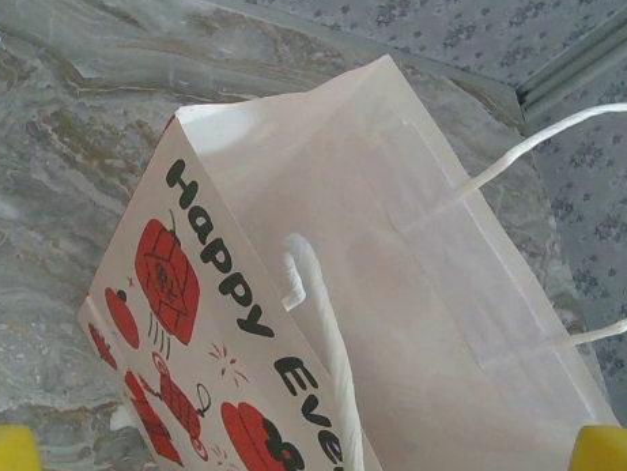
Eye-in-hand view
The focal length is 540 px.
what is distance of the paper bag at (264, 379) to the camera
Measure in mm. 193 millimetres.
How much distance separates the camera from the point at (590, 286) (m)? 0.773 metres.
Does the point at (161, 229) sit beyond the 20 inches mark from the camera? No.
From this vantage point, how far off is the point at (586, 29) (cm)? 75.7 centimetres.
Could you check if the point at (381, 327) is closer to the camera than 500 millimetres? Yes.
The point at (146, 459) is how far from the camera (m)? 0.364 metres.
